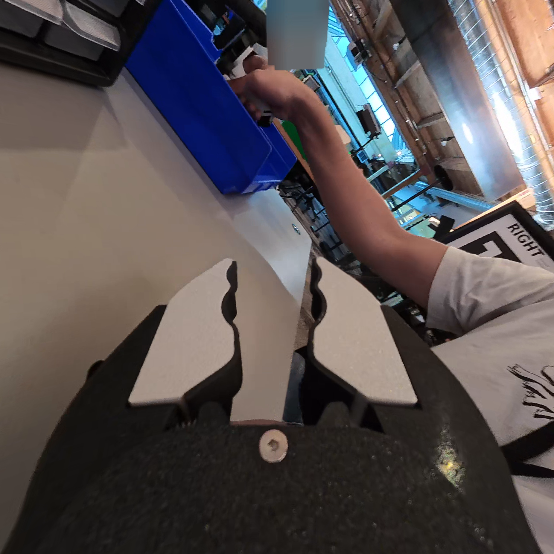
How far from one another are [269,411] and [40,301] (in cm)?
18.2

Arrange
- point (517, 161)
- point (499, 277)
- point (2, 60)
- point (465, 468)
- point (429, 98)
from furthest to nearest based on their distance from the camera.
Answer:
point (429, 98), point (517, 161), point (499, 277), point (2, 60), point (465, 468)

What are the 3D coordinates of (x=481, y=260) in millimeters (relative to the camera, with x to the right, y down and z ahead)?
(320, -26, 378)

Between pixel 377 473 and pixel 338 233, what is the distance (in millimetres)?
427

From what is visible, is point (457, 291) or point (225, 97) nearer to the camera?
point (225, 97)

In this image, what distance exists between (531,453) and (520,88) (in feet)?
13.18

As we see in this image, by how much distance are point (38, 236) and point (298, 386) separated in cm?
28.6

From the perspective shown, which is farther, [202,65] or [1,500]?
[202,65]

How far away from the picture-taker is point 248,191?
0.38m

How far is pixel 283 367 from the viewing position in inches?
10.40

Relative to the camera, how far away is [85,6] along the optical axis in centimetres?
19.5

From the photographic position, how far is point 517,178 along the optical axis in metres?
3.41

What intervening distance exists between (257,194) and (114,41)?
1.011 ft

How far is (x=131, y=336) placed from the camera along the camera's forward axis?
0.08 m

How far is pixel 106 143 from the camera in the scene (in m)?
0.23

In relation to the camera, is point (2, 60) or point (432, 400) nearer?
point (432, 400)

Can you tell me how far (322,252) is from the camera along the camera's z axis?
3.90 m

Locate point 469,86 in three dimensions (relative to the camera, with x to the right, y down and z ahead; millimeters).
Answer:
(2459, -2440, 3098)

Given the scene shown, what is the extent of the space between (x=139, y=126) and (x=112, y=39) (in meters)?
0.08

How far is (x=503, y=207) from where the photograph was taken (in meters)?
0.60

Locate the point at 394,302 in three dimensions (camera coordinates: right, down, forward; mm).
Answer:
(1372, 297, 2823)

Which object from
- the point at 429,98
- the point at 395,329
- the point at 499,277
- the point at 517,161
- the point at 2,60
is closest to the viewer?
the point at 395,329

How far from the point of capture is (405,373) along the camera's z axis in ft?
0.22
